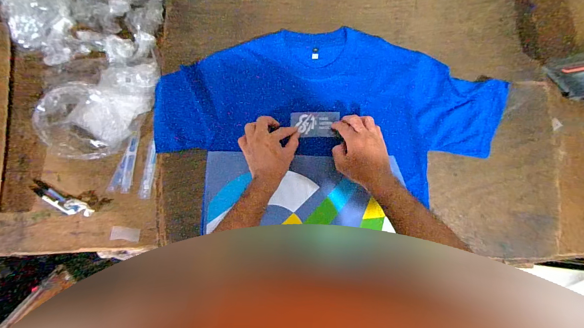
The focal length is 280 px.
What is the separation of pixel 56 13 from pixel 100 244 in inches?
20.62

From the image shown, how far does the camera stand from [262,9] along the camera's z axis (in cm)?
61.9

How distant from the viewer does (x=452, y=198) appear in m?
0.561

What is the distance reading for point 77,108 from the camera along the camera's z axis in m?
0.641

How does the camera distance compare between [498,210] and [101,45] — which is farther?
[101,45]

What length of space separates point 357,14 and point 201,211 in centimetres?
54.1

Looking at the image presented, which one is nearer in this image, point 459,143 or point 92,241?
point 459,143

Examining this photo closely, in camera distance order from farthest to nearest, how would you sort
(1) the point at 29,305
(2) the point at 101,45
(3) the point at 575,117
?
1. (1) the point at 29,305
2. (2) the point at 101,45
3. (3) the point at 575,117

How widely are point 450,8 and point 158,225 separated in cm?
76.8

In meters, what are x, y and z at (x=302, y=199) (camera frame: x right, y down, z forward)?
(0.021, 0.072, 0.578)

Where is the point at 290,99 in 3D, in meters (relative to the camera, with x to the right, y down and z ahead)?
(-0.003, -0.139, 0.600)

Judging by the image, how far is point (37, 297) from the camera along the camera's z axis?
2.830 ft

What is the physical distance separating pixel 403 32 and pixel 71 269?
1133 millimetres

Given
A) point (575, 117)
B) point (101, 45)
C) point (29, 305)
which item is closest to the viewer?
point (575, 117)

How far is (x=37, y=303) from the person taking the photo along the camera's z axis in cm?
85.5

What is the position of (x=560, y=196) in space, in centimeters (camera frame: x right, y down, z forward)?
(51.4, 6.2, 53.9)

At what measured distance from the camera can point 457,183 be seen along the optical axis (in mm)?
564

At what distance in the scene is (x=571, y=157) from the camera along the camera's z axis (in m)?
0.545

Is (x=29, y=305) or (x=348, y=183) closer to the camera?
(x=348, y=183)

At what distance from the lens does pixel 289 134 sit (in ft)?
1.843

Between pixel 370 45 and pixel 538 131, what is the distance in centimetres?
37.6

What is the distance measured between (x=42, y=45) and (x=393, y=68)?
783 mm

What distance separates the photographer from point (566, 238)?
21.21 inches
